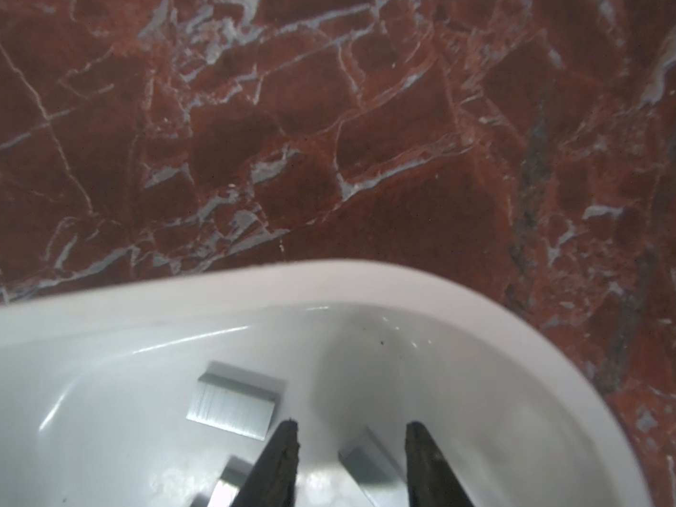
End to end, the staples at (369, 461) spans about 2.2 centimetres.
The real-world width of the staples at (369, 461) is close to 1.4 centimetres.
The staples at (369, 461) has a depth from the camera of 10.9 centimetres.
